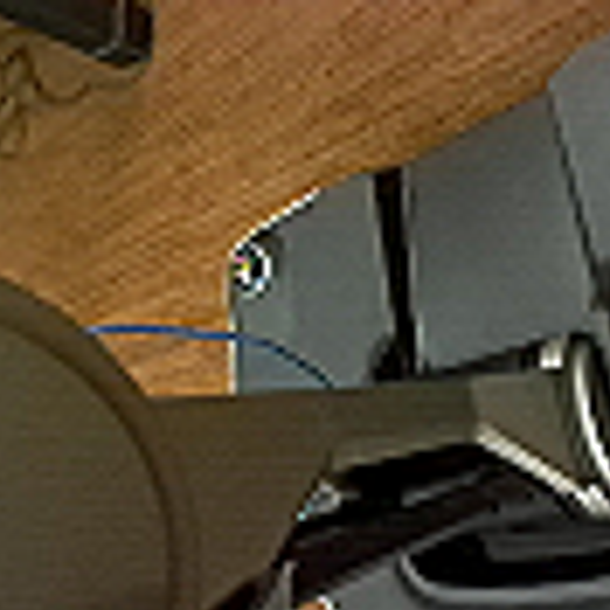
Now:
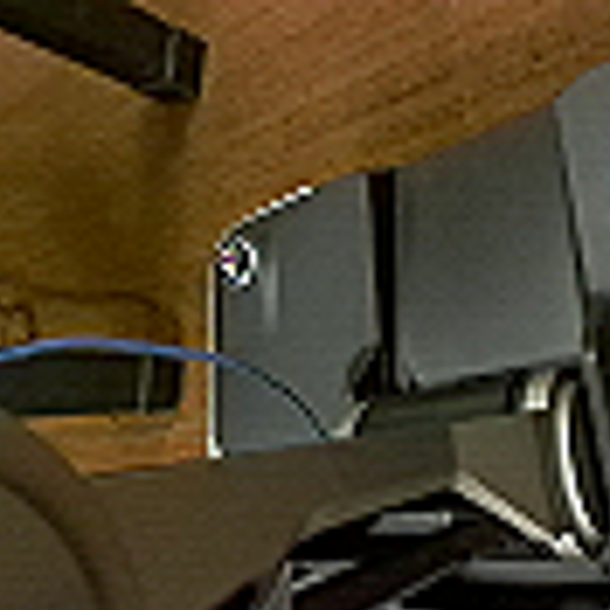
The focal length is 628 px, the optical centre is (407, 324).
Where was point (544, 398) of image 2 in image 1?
[558, 357]
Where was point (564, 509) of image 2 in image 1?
[588, 463]
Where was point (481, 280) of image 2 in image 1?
[491, 262]
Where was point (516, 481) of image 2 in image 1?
[538, 434]
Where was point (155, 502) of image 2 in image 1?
[196, 422]
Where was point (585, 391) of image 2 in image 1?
[599, 351]
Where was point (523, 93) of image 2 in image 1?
[517, 85]
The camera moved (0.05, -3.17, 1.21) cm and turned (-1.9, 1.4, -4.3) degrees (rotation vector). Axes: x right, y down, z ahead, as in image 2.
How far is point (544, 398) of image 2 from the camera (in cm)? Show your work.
Same point in image 1: (558, 357)
Lens distortion: small
With the camera's turn undone = (558, 357) rotated by (1.9, -1.4, 4.3) degrees = (540, 347)
Parallax in y = 347 − 398 = -51 px
Pixels from centre = 347 − 324 = 23 px
Depth = (focal length × move down − pixels from centre × move ahead) / parallax = (628 × (-3.17) − 23 × 1.21) / (-51) = (-1990.76 − 27.83) / (-51) = -2018.59 / (-51) = 39.6 cm
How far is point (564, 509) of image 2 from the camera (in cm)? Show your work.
Same point in image 1: (588, 463)
Lens distortion: small
With the camera's turn undone = (588, 463) rotated by (1.9, -1.4, 4.3) degrees = (560, 453)
Parallax in y = 453 − 509 = -56 px
Pixels from centre = 453 − 324 = 129 px
Depth = (focal length × move down − pixels from centre × move ahead) / parallax = (628 × (-3.17) − 129 × 1.21) / (-56) = (-1990.76 − 156.09) / (-56) = -2146.85 / (-56) = 38.3 cm
